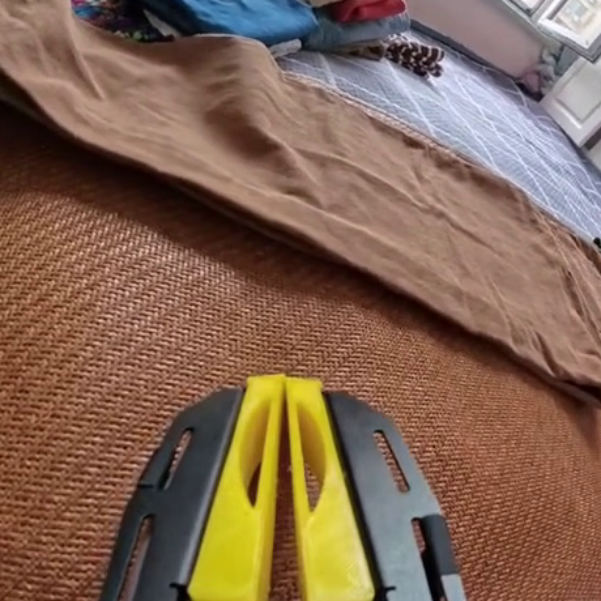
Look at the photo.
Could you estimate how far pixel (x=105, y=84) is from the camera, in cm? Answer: 39.5 centimetres
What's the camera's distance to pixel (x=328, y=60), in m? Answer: 0.855 metres
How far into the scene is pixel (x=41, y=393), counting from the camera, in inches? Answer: 7.3 inches
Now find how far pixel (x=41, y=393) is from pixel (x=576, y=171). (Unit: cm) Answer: 273.2 centimetres
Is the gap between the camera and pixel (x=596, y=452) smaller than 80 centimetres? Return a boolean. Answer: true
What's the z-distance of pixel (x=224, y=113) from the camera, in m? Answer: 0.452 metres
